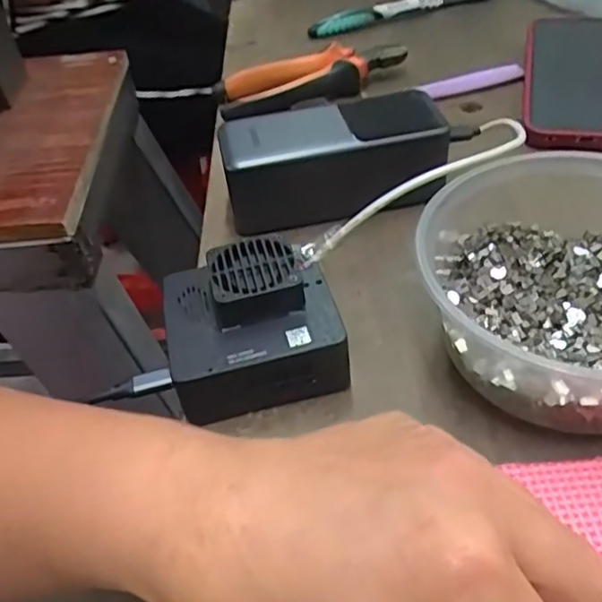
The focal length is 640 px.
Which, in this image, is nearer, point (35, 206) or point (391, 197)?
point (391, 197)

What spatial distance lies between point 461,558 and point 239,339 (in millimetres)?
157

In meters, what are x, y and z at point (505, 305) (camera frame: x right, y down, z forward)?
(0.097, 0.002, 0.301)

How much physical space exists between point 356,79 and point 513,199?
22.8 cm

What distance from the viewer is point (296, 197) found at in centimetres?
37.6

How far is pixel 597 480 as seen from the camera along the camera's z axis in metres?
0.239

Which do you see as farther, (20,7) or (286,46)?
(20,7)

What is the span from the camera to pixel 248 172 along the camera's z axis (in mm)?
360

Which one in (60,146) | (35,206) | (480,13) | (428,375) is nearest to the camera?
(428,375)

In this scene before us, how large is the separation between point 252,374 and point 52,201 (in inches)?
11.88

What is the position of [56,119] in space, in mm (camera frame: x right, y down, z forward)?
(-225, -167, 589)

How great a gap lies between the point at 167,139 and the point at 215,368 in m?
0.817

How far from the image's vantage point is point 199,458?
18.6cm

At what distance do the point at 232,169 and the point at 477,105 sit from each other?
223 mm

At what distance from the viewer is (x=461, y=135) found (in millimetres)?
377

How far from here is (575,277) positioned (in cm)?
30.9

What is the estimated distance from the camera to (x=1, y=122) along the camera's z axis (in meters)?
0.603

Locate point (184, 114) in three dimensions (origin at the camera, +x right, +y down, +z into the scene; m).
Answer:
(-0.176, -0.284, 0.969)

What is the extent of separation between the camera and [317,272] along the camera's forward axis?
31.1 cm

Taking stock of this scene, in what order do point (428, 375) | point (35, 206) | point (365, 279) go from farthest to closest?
1. point (35, 206)
2. point (365, 279)
3. point (428, 375)

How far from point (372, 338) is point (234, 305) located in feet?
0.245

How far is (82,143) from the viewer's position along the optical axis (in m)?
0.555

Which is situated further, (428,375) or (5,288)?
(5,288)
